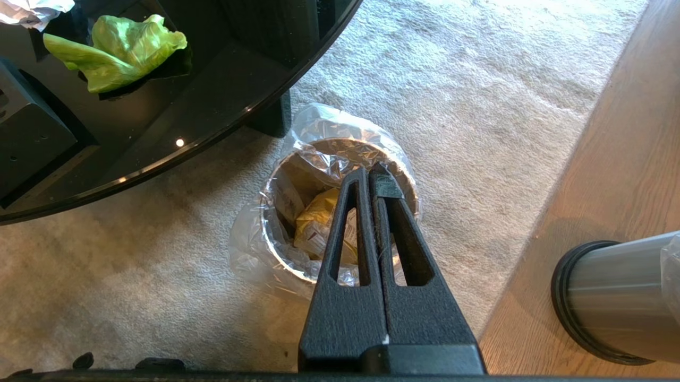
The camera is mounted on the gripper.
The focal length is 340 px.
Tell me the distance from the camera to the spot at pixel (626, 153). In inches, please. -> 30.4
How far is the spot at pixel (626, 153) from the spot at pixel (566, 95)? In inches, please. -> 7.2
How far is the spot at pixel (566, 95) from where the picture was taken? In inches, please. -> 32.1
